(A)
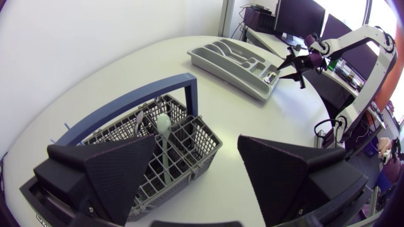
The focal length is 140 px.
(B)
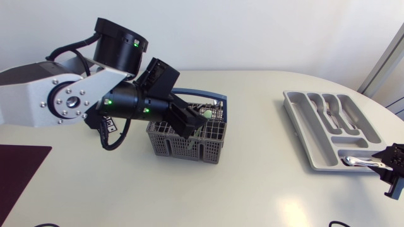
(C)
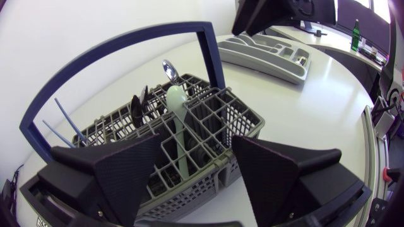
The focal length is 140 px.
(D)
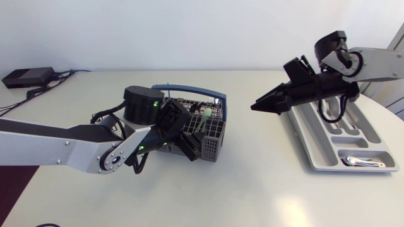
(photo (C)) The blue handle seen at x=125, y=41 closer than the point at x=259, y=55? Yes
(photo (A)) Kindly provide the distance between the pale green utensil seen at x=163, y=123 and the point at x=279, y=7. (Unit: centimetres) 119.4 cm
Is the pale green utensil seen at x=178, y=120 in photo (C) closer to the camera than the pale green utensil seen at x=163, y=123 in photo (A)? Yes
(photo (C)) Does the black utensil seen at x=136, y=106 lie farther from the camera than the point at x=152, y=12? No
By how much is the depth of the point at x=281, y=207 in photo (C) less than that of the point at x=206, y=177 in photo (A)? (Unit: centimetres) 24.0 cm
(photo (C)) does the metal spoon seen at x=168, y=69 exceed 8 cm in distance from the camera Yes
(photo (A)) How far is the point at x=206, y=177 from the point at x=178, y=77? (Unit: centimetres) 22.7 cm
